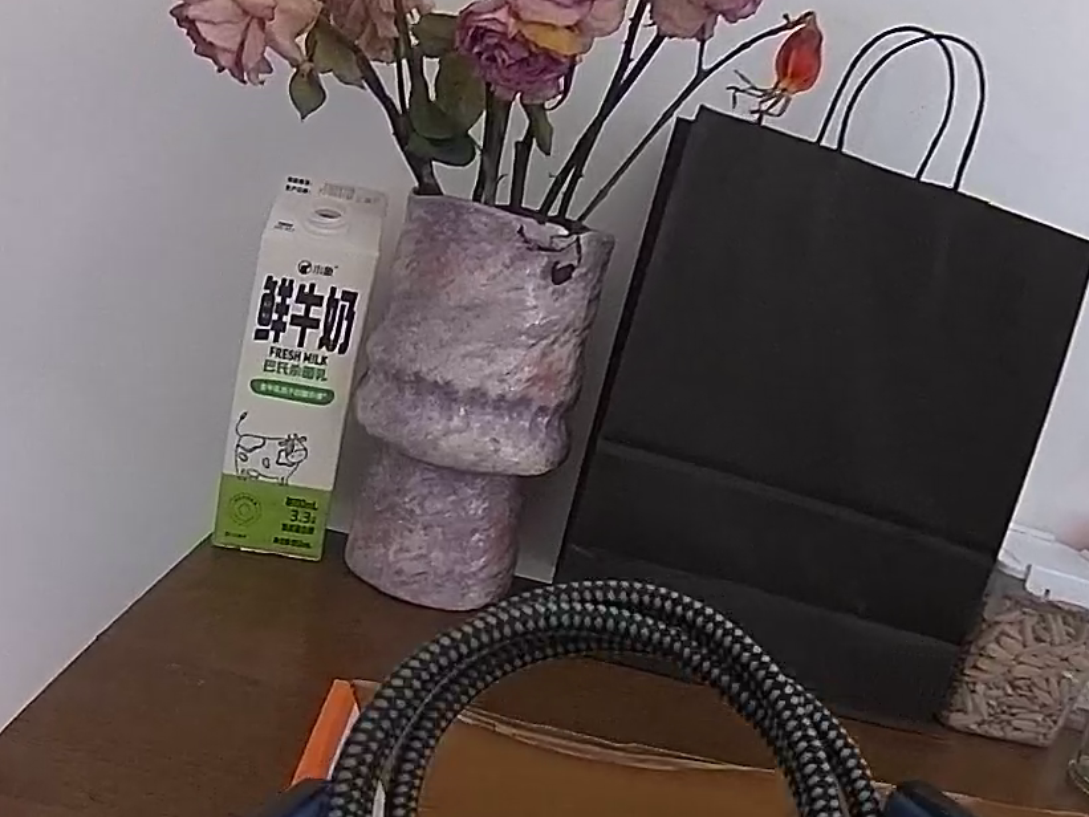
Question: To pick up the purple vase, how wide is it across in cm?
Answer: Roughly 12.5cm.

